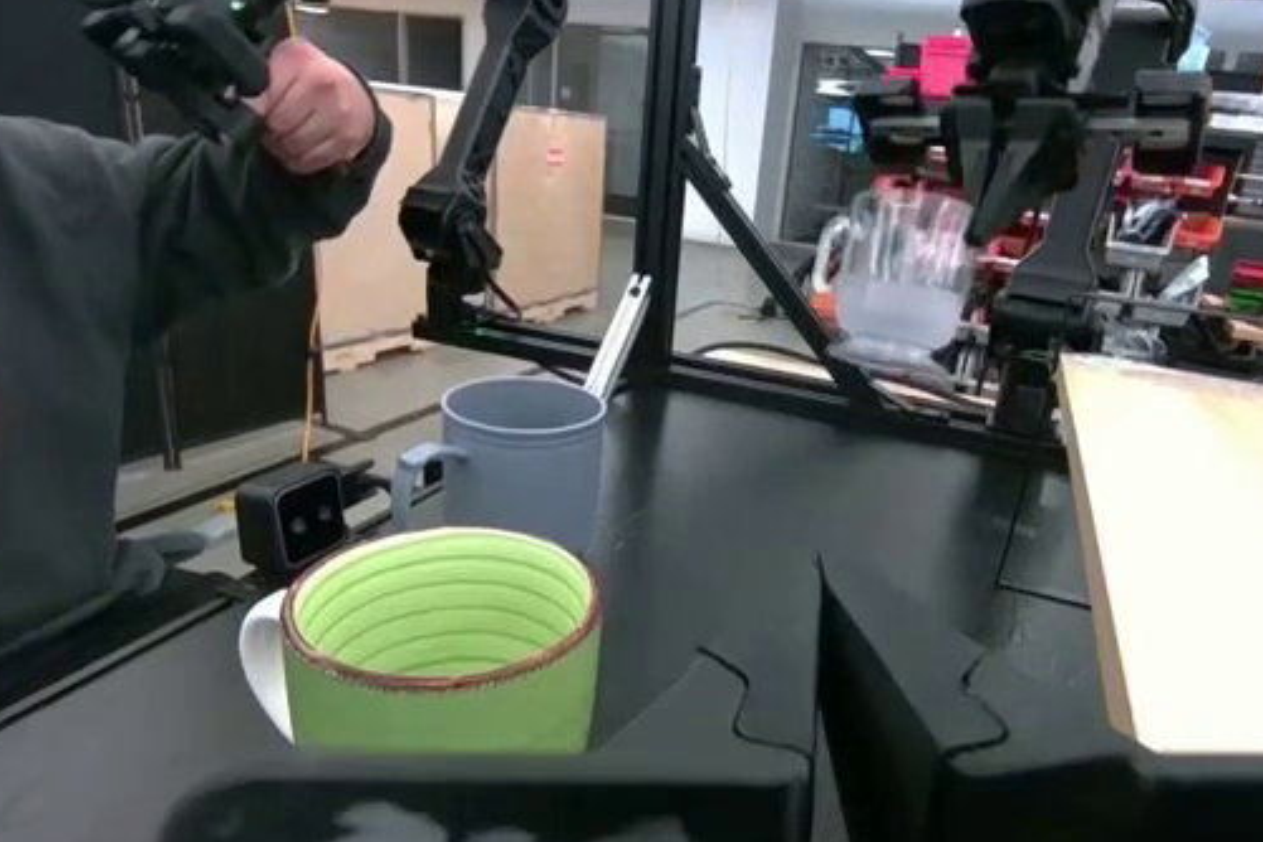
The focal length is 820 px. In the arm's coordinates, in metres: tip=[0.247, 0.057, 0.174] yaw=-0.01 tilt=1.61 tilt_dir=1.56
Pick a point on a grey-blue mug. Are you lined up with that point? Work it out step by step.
Grey-blue mug: pixel (518, 452)
Going straight down, the gripper lands: below the picture
Gap right in the picture ≈ -0.112 m
Gap up in the picture ≈ 0.304 m
Picture right, in the arm's axes = (cos(yaw), sin(yaw)) = (cos(-0.01), sin(-0.01)) = (1.000, -0.010)
Picture up, in the arm's axes = (-sin(yaw), cos(yaw)) = (0.010, 1.000)
Move = gap right · picture right + gap up · picture up = -0.112 · (1.000, -0.010) + 0.304 · (0.010, 1.000) = (-0.109, 0.305) m
New position = tip + move = (0.247, 0.057) + (-0.109, 0.305) = (0.138, 0.362) m
Distance to move = √((-0.109)² + 0.305²) = 0.324 m
Lined up (within 0.02 m)? 0.324 ≥ 0.02, so no
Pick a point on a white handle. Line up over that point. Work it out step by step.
White handle: pixel (260, 626)
Going straight down, the gripper lands: below the picture
Gap right in the picture ≈ -0.156 m
Gap up in the picture ≈ 0.138 m
Picture right, in the arm's axes = (cos(yaw), sin(yaw)) = (cos(-0.01), sin(-0.01)) = (1.000, -0.010)
Picture up, in the arm's axes = (-sin(yaw), cos(yaw)) = (0.010, 1.000)
Move = gap right · picture right + gap up · picture up = -0.156 · (1.000, -0.010) + 0.138 · (0.010, 1.000) = (-0.155, 0.140) m
New position = tip + move = (0.247, 0.057) + (-0.155, 0.140) = (0.092, 0.197) m
Distance to move = √((-0.155)² + 0.140²) = 0.209 m
Lined up already (within 0.02 m)? 0.209 ≥ 0.02, so no
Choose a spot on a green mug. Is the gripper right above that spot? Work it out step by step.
Green mug: pixel (422, 651)
Going straight down, the gripper lands: below the picture
Gap right in the picture ≈ -0.102 m
Gap up in the picture ≈ 0.137 m
Picture right, in the arm's axes = (cos(yaw), sin(yaw)) = (cos(-0.01), sin(-0.01)) = (1.000, -0.010)
Picture up, in the arm's axes = (-sin(yaw), cos(yaw)) = (0.010, 1.000)
Move = gap right · picture right + gap up · picture up = -0.102 · (1.000, -0.010) + 0.137 · (0.010, 1.000) = (-0.101, 0.138) m
New position = tip + move = (0.247, 0.057) + (-0.101, 0.138) = (0.146, 0.195) m
Distance to move = √((-0.101)² + 0.138²) = 0.171 m
Lined up (within 0.02 m)? 0.171 ≥ 0.02, so no
